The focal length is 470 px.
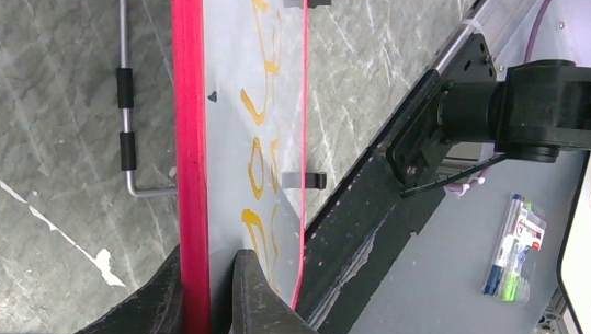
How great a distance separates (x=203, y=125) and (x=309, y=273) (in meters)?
0.359

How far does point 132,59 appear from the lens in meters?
0.313

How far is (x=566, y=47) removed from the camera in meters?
0.746

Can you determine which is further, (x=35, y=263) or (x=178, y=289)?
(x=35, y=263)

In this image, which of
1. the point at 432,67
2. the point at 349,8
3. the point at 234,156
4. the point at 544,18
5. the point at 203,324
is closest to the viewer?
the point at 203,324

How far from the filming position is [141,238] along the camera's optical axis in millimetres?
328

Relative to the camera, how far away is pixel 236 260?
0.128m

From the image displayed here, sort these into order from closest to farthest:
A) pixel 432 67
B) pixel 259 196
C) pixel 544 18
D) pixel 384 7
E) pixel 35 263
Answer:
pixel 259 196
pixel 35 263
pixel 384 7
pixel 432 67
pixel 544 18

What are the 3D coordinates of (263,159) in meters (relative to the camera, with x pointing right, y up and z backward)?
(-0.012, 0.003, -0.178)

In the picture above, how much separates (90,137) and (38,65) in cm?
5.3

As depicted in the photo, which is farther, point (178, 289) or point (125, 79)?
point (125, 79)

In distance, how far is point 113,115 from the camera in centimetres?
30.8

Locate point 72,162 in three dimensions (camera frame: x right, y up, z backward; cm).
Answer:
(-14.4, 0.3, -29.2)

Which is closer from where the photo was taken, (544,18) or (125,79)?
(125,79)

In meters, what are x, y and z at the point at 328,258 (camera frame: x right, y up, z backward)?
(0.030, -0.088, -0.455)

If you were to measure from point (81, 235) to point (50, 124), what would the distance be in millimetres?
76

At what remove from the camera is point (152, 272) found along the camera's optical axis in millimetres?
337

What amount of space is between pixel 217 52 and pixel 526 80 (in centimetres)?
40.0

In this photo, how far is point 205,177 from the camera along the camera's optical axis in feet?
0.334

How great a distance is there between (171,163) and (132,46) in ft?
0.279

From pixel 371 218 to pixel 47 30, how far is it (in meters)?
0.338

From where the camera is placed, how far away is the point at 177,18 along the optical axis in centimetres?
9.7

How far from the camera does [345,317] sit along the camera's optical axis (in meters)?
0.476
